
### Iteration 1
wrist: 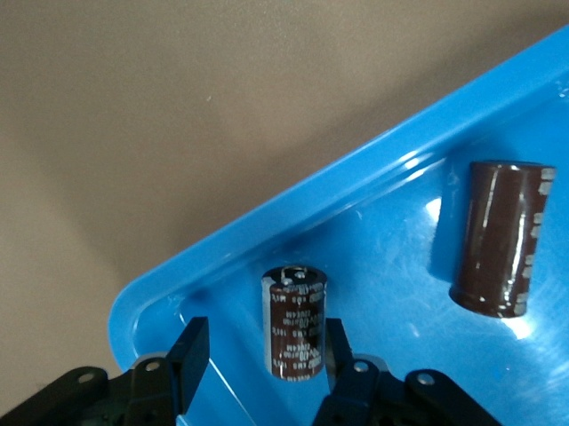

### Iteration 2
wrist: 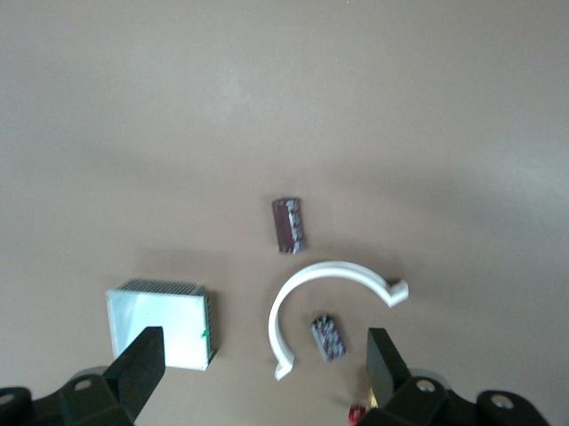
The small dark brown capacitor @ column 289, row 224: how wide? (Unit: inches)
Approx. 1.2 inches.

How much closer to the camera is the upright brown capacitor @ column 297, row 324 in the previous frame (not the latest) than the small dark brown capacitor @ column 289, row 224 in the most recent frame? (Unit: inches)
9.5 inches.

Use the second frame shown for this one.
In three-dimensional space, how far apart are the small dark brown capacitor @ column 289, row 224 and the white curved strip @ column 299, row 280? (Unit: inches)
Approx. 2.7 inches.

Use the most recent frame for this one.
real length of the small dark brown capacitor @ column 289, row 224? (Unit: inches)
Approx. 2.5 inches.

